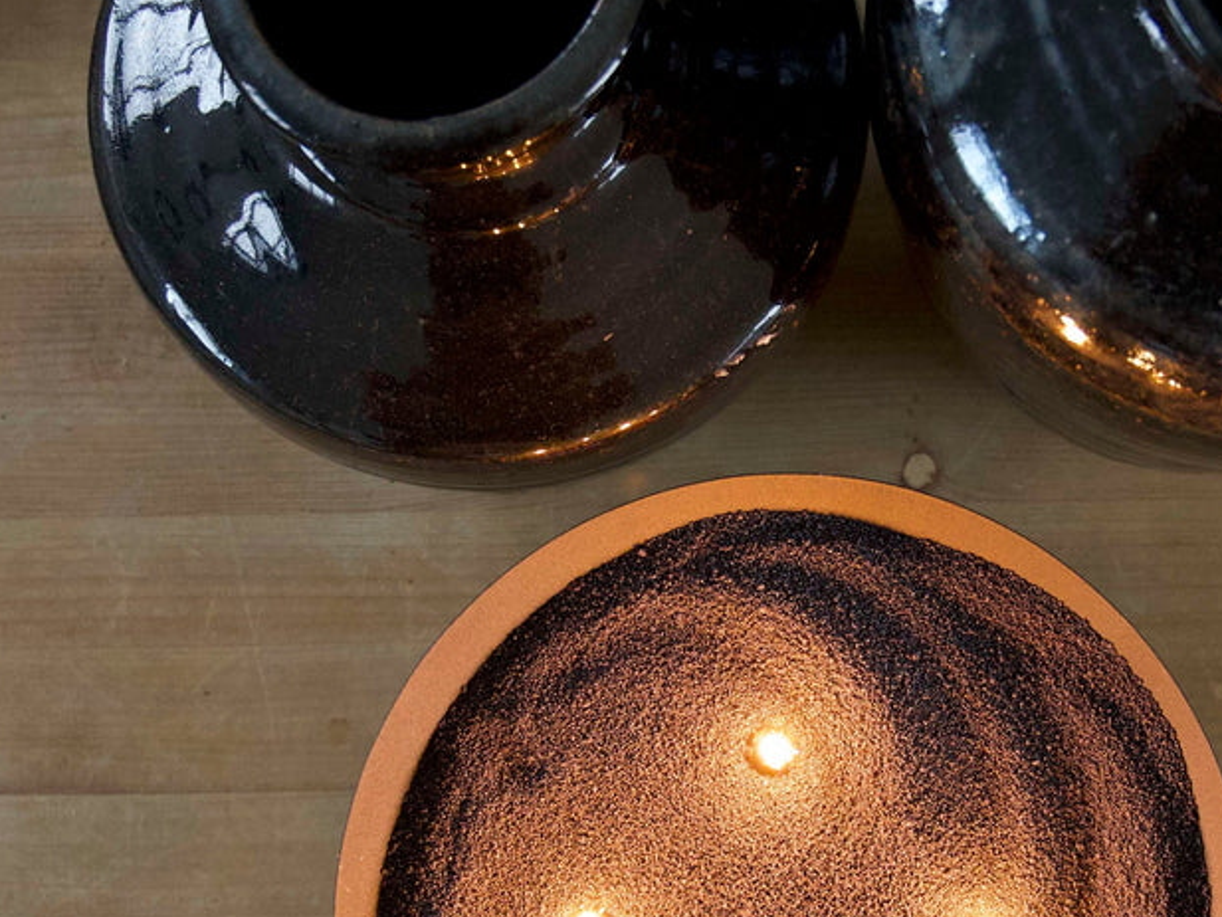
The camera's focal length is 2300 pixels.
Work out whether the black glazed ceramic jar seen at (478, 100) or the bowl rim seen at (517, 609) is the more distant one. the bowl rim
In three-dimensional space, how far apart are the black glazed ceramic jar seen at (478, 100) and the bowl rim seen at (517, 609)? 124 millimetres
